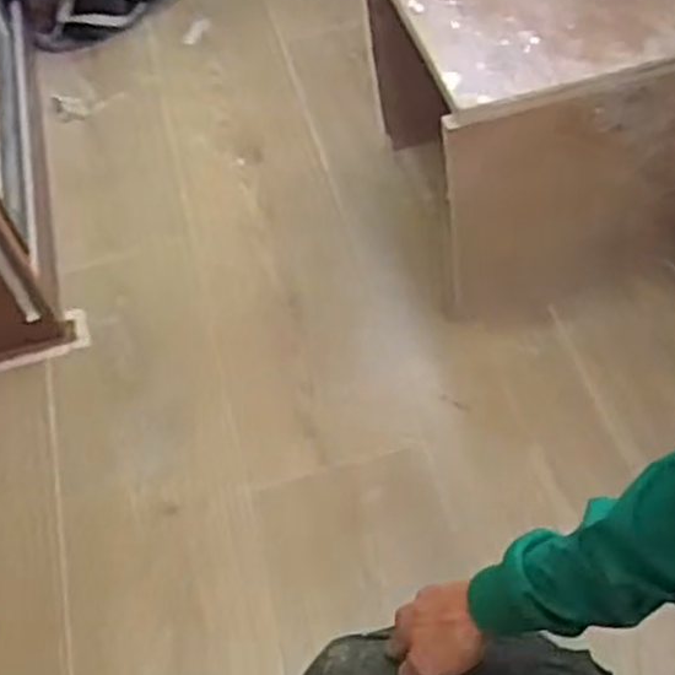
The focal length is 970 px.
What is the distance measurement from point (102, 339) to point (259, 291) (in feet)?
0.67

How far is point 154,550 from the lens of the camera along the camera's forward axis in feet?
3.41

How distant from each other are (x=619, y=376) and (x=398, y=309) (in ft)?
0.93

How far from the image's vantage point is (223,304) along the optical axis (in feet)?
4.10

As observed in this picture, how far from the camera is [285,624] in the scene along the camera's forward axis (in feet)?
3.23

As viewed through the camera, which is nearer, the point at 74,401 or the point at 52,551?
the point at 52,551

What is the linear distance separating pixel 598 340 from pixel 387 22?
1.640 ft

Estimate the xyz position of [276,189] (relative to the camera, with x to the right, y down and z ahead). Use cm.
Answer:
(-8.3, -20.4, 135.0)

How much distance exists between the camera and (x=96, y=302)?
4.183 feet

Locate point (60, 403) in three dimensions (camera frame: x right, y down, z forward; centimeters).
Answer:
(-32.0, 7.7, 114.9)

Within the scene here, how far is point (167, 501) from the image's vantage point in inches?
42.10

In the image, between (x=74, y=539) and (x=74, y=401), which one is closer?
(x=74, y=539)

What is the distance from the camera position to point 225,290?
126.2cm

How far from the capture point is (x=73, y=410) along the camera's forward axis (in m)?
1.15

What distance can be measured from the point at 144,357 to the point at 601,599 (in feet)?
2.42

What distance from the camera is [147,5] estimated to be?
67.15 inches

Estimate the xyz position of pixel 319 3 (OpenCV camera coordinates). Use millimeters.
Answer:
(-27, -547, 1600)

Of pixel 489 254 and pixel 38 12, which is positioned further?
pixel 38 12

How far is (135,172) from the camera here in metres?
1.44

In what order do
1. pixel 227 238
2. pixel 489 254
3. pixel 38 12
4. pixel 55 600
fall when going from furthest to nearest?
pixel 38 12 > pixel 227 238 > pixel 489 254 > pixel 55 600

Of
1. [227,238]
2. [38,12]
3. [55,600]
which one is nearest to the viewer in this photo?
[55,600]

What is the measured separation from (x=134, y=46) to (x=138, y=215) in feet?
1.38

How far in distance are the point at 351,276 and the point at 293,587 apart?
0.42 meters
